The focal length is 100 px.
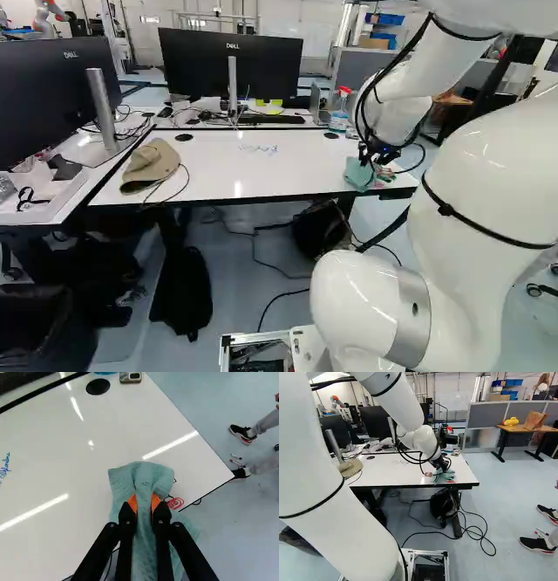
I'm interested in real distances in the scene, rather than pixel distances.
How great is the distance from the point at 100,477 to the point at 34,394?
443 mm

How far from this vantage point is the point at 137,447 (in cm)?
30.4

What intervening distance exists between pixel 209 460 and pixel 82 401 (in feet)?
1.489

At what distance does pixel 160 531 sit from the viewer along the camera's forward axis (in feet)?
0.381

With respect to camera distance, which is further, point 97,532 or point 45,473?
point 45,473

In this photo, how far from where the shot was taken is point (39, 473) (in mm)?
281

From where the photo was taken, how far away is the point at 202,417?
4.361 feet

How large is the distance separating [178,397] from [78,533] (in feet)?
6.050

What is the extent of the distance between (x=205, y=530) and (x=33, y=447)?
1244 mm

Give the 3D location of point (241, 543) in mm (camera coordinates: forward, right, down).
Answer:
(921, 895, 575)

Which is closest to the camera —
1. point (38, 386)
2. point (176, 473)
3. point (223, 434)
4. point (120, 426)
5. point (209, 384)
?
point (176, 473)

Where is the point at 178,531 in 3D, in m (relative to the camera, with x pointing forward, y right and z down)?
(0.116, 0.039, 0.057)

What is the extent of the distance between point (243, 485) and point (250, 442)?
1.830ft

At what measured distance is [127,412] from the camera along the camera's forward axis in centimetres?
34.0

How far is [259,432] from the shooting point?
1045 mm

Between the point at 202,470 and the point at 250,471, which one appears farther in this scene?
the point at 250,471

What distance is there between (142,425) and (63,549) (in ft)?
1.254

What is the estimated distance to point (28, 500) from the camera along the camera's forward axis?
0.850ft

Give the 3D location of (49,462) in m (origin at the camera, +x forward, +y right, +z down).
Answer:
(0.291, -0.264, -0.050)

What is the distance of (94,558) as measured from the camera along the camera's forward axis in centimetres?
9.0

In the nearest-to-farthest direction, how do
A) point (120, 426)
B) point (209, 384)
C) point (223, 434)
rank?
point (120, 426), point (223, 434), point (209, 384)

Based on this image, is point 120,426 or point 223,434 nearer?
point 120,426

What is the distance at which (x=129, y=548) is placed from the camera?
99 mm
